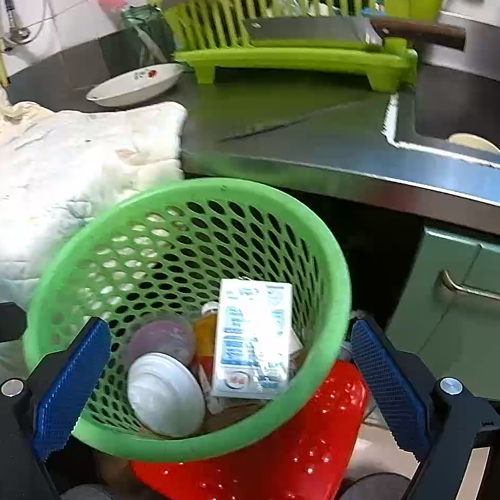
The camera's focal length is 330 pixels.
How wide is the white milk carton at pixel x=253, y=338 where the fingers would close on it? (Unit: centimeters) roughly 6.5 centimeters
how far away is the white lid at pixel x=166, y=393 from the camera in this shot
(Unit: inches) roughly 10.9 inches
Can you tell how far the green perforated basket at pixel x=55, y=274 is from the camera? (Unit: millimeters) roughly 280 millimeters
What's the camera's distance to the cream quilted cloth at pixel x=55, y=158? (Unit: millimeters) roughly 377 millimeters
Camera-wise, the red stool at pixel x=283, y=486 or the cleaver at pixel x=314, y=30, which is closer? the red stool
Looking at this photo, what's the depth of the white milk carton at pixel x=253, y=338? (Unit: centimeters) roughly 27.0 centimeters
